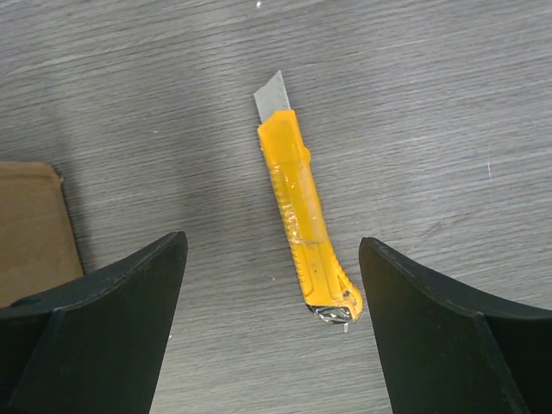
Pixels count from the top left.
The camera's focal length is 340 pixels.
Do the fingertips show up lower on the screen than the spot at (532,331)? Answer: no
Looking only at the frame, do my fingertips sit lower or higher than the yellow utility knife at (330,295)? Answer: higher
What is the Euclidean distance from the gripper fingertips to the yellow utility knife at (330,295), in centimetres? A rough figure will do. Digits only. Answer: 7
